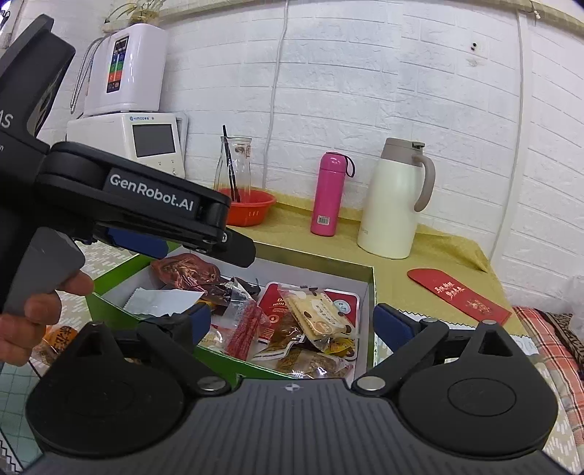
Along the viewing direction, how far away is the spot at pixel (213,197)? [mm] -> 108
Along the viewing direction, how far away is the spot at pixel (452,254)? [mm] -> 600
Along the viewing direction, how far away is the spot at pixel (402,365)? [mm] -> 62
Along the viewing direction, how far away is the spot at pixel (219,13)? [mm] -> 630
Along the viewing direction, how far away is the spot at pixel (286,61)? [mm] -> 630
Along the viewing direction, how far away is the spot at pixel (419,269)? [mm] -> 524
